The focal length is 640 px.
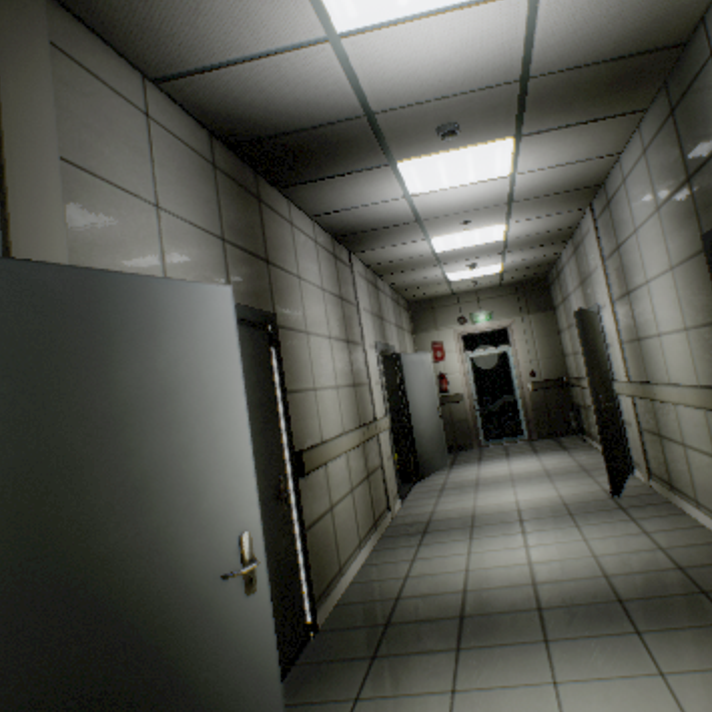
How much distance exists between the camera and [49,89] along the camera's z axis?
238 centimetres

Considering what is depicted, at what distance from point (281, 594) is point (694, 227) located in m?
3.59

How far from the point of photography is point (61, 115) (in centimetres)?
249

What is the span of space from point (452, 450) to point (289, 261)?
922cm

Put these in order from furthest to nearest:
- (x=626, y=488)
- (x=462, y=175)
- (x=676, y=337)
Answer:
(x=626, y=488), (x=462, y=175), (x=676, y=337)

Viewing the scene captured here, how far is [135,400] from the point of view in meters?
2.14

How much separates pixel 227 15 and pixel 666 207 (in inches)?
141

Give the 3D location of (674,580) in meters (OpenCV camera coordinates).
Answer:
(2.11, 1.46, 4.35)

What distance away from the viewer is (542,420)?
13.4 metres

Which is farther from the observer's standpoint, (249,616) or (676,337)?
(676,337)

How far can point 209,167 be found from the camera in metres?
3.92

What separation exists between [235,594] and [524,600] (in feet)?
8.74

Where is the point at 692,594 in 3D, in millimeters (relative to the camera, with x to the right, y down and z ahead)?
(2078, 1446, 4067)

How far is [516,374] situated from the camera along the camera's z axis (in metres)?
13.7

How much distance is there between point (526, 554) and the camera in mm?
5508

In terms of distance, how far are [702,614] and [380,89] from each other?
3.56 metres

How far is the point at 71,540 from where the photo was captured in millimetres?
1869

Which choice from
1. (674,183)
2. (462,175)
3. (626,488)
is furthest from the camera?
(626,488)

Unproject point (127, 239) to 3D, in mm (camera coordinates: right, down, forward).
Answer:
(-1019, -531, 2856)

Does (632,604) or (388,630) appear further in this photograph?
(388,630)

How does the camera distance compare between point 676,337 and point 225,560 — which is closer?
point 225,560

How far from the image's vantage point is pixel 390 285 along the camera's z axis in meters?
11.3

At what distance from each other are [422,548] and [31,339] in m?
5.06
